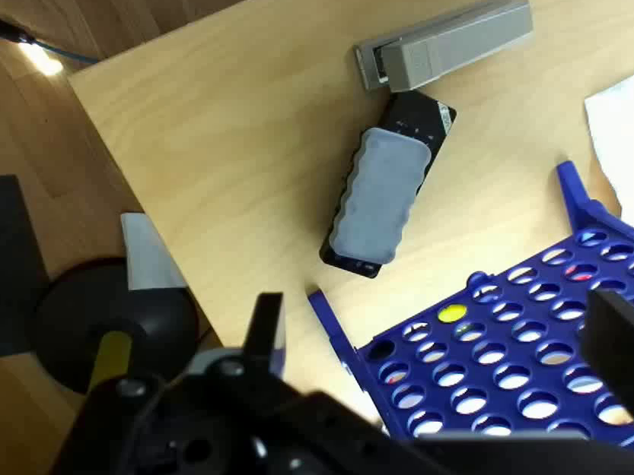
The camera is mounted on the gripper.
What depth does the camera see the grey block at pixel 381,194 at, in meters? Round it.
0.44
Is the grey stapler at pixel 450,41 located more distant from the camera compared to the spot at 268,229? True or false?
False
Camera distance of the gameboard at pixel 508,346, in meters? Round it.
0.41
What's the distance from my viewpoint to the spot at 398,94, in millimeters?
433
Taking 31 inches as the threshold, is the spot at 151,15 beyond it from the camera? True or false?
True
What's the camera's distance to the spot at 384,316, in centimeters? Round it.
53
